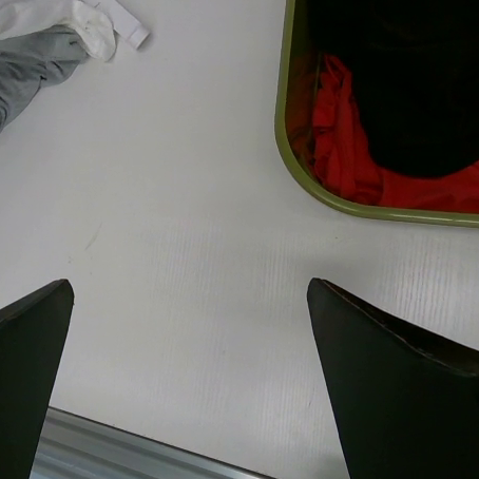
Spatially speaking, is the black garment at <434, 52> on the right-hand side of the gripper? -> Yes
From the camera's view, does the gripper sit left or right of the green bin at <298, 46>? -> left
